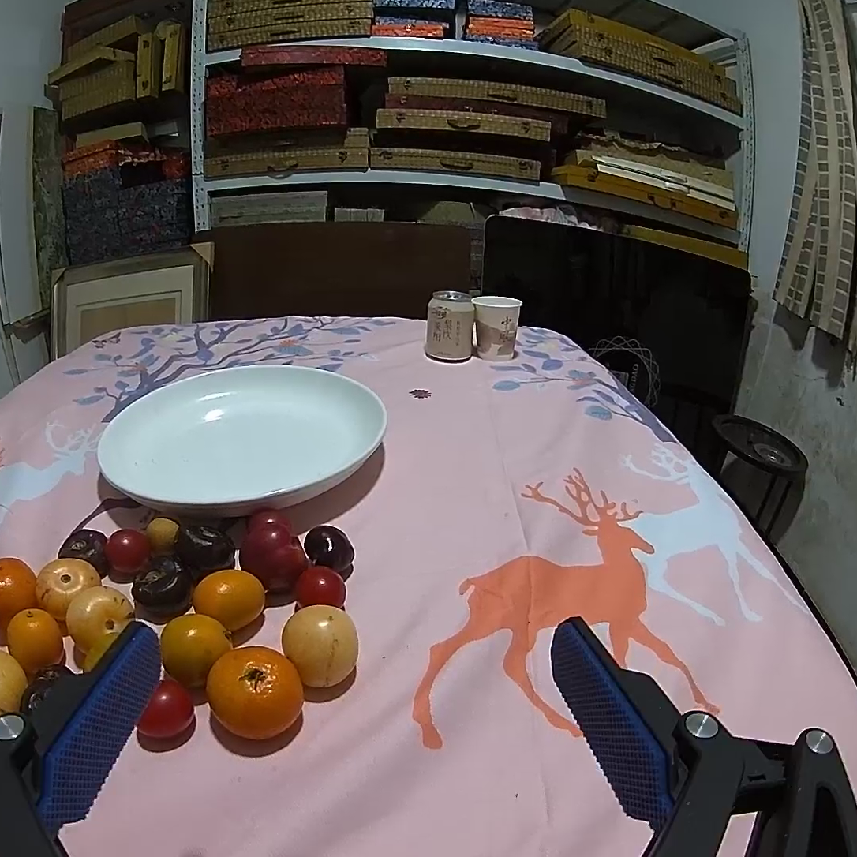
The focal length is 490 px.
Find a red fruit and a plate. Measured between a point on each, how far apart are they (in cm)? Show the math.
Red fruit: pixel (318, 585), depth: about 26.6 cm
Plate: pixel (239, 439), depth: about 44.4 cm
Difference across the image: about 13.4 cm
Depth difference = 44.4 - 26.6 = 17.8 cm
Total distance = sqrt(difference across the image^2 + depth difference^2) = sqrt(13.4^2 + 17.8^2) = 22.3 cm
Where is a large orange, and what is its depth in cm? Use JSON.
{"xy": [252, 685], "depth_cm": 19.5}
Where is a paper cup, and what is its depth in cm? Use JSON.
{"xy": [494, 311], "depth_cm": 61.3}
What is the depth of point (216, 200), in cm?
136.4
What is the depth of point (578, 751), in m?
0.19
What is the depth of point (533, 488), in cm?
37.6
